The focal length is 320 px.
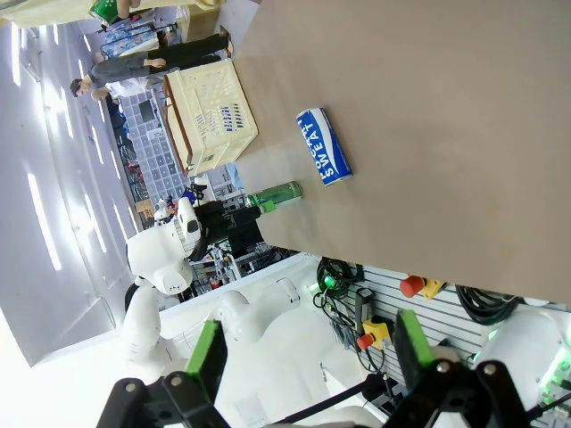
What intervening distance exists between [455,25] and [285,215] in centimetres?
68.2

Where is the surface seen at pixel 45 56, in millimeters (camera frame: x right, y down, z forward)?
(-2938, -1983, 2720)

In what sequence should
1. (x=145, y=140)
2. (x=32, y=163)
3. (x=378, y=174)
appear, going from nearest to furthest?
(x=378, y=174)
(x=32, y=163)
(x=145, y=140)

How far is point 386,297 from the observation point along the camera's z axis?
0.80m

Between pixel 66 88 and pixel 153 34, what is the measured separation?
146.3 centimetres

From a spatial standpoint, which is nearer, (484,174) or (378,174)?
(484,174)

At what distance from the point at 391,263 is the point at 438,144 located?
239 mm

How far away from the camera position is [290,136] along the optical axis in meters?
0.69

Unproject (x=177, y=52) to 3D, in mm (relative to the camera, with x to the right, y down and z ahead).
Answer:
(-919, -1388, 2299)

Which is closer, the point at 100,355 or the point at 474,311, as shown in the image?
the point at 474,311

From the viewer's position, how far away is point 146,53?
86.30 inches

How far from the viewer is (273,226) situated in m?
1.04

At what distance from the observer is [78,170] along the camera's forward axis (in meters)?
3.23

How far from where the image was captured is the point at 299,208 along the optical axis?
2.591 feet

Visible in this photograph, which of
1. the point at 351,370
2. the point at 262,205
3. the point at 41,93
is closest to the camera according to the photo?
the point at 262,205

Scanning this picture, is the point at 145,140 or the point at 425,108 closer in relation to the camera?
the point at 425,108

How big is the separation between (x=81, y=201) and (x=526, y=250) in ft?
12.61

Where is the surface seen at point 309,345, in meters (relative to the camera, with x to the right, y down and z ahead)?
(0.115, 0.746, 1.847)

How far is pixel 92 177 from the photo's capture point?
3.60 metres

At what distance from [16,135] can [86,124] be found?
1.93 meters

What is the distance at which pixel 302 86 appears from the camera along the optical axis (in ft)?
1.84

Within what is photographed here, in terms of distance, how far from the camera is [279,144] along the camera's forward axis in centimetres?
75.0

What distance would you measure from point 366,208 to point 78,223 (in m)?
3.32
